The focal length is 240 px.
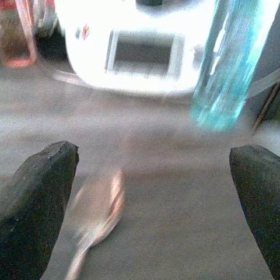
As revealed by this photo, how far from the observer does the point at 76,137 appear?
28.2 cm

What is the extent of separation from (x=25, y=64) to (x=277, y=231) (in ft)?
1.69

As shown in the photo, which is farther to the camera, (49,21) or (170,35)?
(49,21)

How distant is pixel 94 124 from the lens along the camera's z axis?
310 millimetres

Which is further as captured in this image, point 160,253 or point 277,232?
point 160,253

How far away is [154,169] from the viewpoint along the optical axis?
0.815 feet

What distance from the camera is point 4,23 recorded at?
0.45 metres

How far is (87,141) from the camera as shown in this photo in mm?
277

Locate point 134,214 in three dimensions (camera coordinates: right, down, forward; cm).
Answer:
(-0.5, 6.2, 19.9)

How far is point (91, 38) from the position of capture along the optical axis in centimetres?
37.0

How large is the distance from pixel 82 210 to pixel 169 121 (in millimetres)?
186

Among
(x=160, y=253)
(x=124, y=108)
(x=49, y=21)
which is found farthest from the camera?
(x=49, y=21)

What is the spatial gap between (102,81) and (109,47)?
5.6 centimetres

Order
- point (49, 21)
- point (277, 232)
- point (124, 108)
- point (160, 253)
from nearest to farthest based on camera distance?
point (277, 232)
point (160, 253)
point (124, 108)
point (49, 21)

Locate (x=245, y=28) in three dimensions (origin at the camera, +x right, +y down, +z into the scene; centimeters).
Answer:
(10.9, -11.5, 24.5)

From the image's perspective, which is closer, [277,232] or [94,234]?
[277,232]

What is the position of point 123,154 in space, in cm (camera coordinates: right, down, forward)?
(-1.9, 1.6, 26.4)

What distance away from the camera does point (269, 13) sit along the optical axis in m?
0.24

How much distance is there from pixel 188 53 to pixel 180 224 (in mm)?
264

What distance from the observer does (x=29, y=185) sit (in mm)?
65

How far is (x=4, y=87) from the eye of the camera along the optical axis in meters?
0.38

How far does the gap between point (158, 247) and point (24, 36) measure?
487mm

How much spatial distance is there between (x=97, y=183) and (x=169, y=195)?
0.07 m
